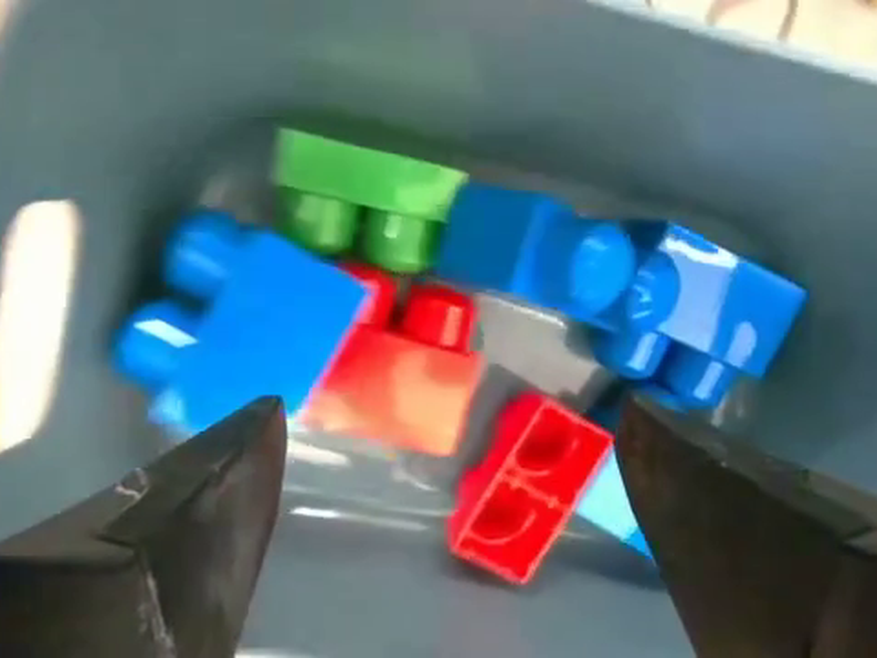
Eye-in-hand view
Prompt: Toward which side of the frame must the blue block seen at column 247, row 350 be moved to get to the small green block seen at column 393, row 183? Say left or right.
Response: Right.

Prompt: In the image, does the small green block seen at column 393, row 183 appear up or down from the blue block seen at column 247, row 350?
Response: Up.

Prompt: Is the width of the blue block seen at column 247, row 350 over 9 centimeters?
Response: No.

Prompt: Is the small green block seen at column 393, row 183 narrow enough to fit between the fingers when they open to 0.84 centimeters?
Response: No.

